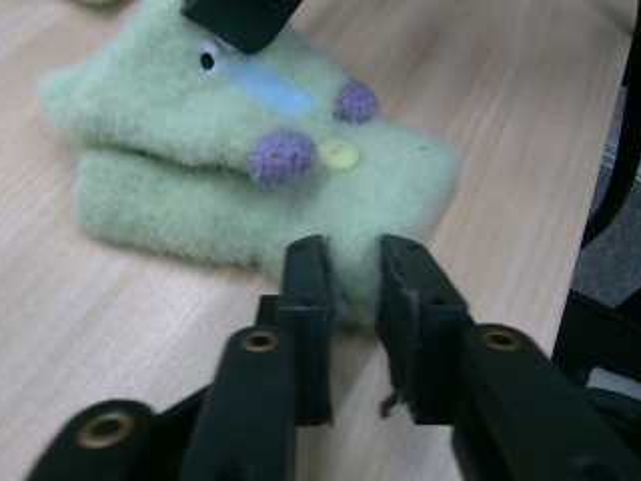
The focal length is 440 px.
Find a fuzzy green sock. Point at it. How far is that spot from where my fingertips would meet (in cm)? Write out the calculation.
Where the fingertips would meet: at (355, 269), depth ≈ 11.4 cm
Fuzzy green sock: at (245, 157), depth ≈ 9.0 cm
Ahead = object depth - fingertip depth = 9.0 - 11.4 = -2.4 cm
Right of the fingertips ≈ -2.5 cm
Down from the fingertips ≈ -2.5 cm
Straight-line distance = √(ahead² + right² + down²) = √((-2.4)² + (-2.5)² + (-2.5)²) = 4.3 cm
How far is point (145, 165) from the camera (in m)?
0.095
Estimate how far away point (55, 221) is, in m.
0.117
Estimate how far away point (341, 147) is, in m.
0.101
